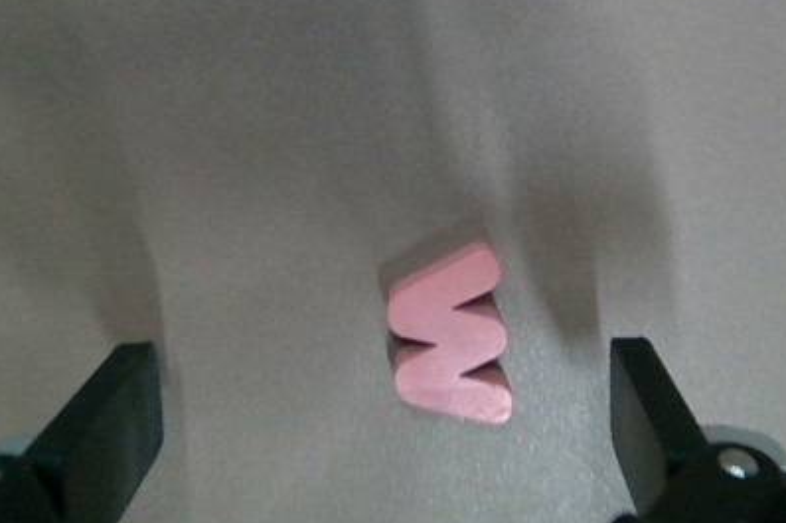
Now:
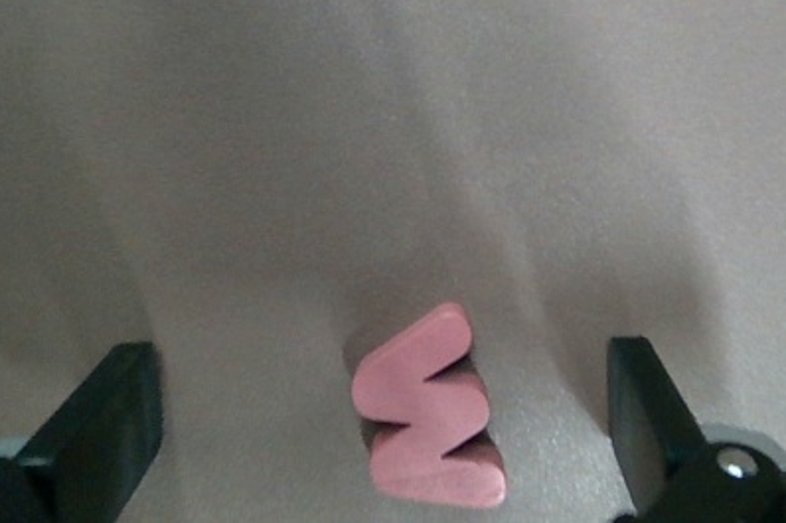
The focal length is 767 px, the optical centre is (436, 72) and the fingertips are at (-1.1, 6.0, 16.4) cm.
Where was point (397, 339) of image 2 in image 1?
[430, 270]
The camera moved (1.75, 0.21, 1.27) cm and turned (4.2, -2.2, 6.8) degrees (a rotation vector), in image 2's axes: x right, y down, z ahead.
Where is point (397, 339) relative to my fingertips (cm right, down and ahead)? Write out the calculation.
Same point in image 1: (430, 270)
Lens distortion: small
Without the rotation = (430, 270) rotated by (-4.2, 2.2, -6.8) degrees = (487, 329)
Parallax in x = 487 - 397 = 90 px
Pixels from centre = 487 - 436 = 51 px
Depth = (focal length * move right - pixels from centre * move ahead) / parallax = (767 * 1.75 - 51 * 1.27) / 90 = (1342.25 - 64.77) / 90 = 1277.48 / 90 = 14.2 cm
Right of the camera = (x - centre x) * depth / focal length = (397 - 436) * 14.2 / 767 = -0.7 cm
Down from the camera = (y - centre y) * depth / focal length = (339 - 72) * 14.2 / 767 = 4.9 cm
From the fingertips = (right, down, depth) - fingertips = (-0.7, 4.9, 14.2) - (-1.1, 6.0, 16.4) = (0.4, -1.1, -2.2) cm
Between the fingers? maybe
